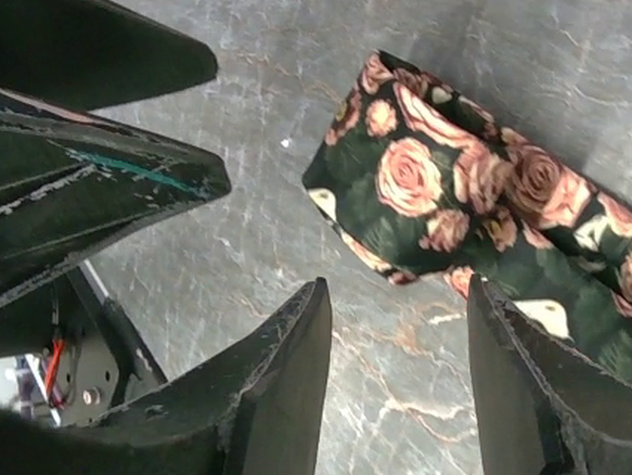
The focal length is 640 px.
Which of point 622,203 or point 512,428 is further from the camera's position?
point 622,203

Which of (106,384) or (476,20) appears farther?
(106,384)

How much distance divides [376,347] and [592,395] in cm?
17.7

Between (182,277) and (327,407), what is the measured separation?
124 mm

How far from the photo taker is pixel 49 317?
0.442 meters

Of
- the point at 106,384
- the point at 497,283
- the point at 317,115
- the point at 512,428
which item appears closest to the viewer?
the point at 512,428

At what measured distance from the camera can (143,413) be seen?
0.078m

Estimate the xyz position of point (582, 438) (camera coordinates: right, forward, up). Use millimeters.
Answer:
(25, 58, -19)

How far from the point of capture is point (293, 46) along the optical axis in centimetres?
28.7

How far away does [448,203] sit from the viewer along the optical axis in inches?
7.02

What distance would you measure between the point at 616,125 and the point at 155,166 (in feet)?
0.436

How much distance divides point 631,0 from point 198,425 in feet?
0.562

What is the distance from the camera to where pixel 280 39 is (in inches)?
11.59

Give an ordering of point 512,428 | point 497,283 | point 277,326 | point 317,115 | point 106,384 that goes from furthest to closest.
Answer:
point 106,384 > point 317,115 > point 497,283 > point 277,326 > point 512,428

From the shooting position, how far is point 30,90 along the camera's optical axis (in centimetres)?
23.5

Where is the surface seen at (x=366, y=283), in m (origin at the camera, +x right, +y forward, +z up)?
(0.021, 0.258, -0.018)

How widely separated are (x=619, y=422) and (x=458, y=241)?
12.1 centimetres

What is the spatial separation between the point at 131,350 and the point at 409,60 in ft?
0.831

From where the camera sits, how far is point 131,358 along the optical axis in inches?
15.71

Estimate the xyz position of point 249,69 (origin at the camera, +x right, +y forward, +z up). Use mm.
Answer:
(-31, 312, 80)

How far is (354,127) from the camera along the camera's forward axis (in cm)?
19.9

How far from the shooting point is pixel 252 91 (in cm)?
31.0
